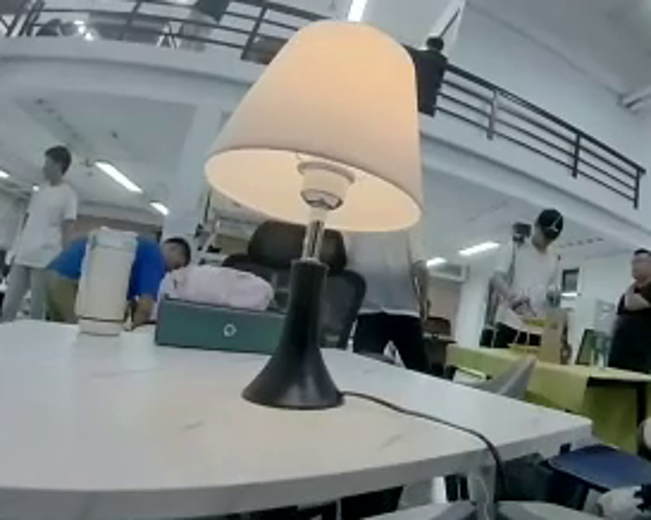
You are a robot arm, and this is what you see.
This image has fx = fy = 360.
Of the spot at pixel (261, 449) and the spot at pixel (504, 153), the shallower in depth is the spot at pixel (261, 449).
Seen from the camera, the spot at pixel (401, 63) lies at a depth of thirty-five centimetres.
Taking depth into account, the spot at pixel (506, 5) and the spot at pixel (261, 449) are five hundred thirty-five centimetres apart.
